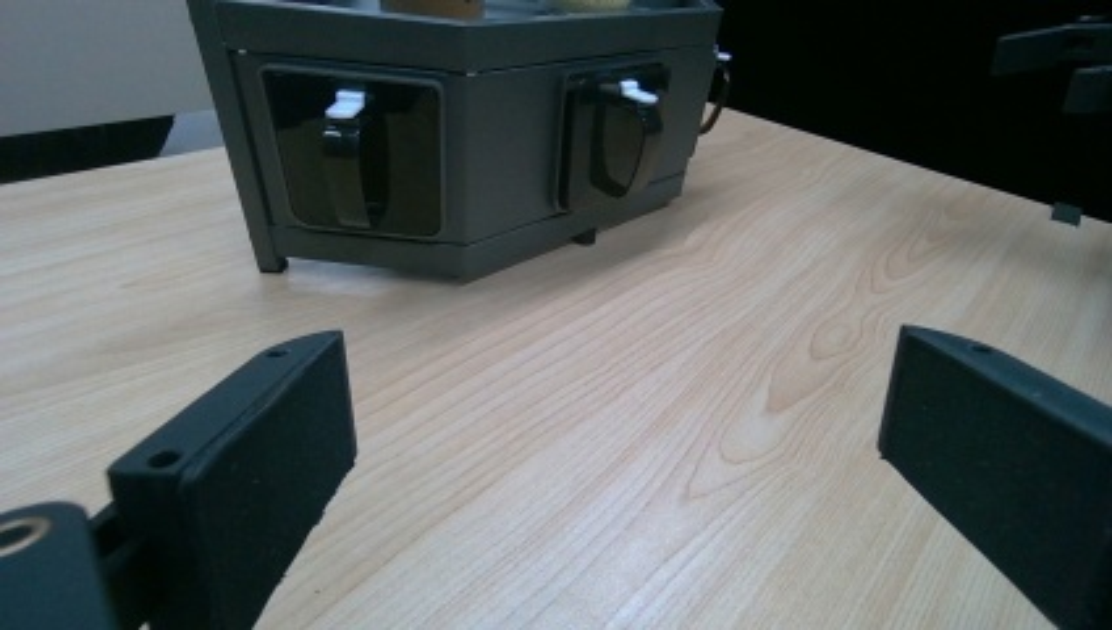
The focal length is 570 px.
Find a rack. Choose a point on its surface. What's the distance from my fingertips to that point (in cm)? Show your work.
Where the fingertips would meet: pixel (605, 354), depth ≈ 11.4 cm
Rack: pixel (507, 158), depth ≈ 35.0 cm
Ahead = object depth − fingertip depth = 35.0 − 11.4 = 23.6 cm
Right of the fingertips ≈ -4.0 cm
Down from the fingertips ≈ -10.4 cm
Total distance = √(ahead² + right² + down²) = √(23.6² + (-4.0)² + (-10.4)²) = 26.1 cm
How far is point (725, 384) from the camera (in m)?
0.322
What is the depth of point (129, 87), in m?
1.353
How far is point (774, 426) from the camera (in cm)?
29.6
